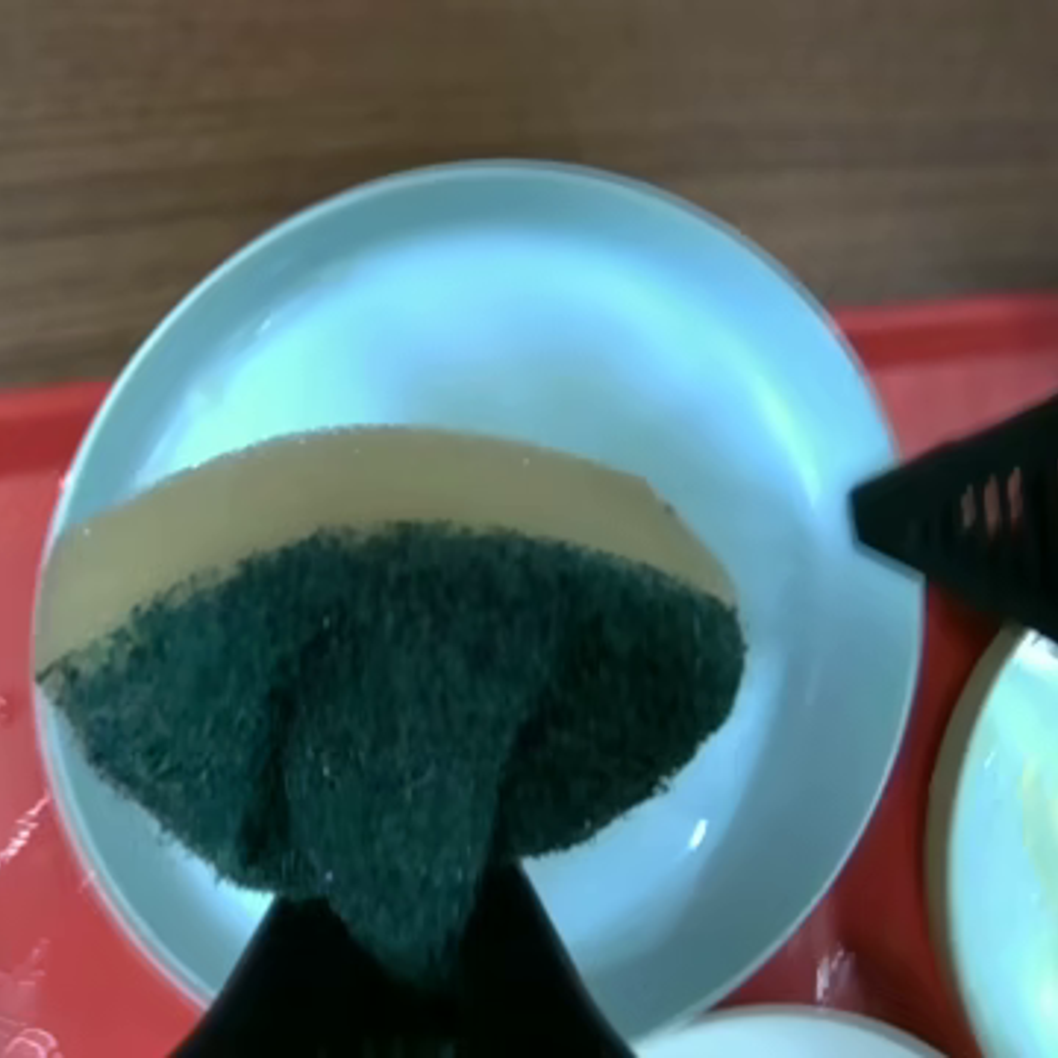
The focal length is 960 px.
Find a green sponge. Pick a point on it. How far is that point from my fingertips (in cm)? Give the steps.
Where the fingertips would meet: pixel (403, 869), depth ≈ 9.5 cm
Green sponge: pixel (395, 703), depth ≈ 7.1 cm
Forward = object depth − fingertip depth = 7.1 − 9.5 = -2.4 cm
Right of the fingertips ≈ 0.0 cm
Down from the fingertips ≈ -2.1 cm
Straight-line distance = √(forward² + right² + down²) = √((-2.4)² + 0.0² + (-2.1)²) = 3.2 cm
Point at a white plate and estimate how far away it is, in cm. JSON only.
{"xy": [512, 298], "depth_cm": 20.6}
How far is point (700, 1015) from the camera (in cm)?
21.5
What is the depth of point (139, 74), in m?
0.210
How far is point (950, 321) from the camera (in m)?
0.249
